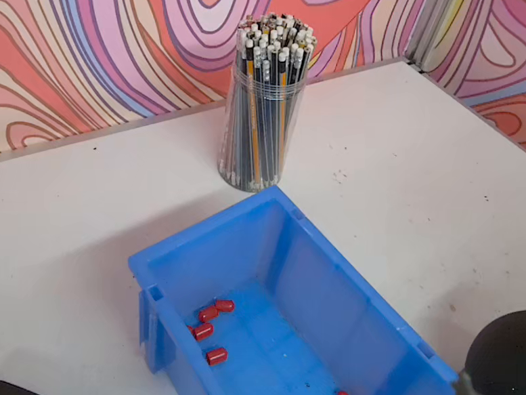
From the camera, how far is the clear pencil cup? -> About 49.3 centimeters from the camera.
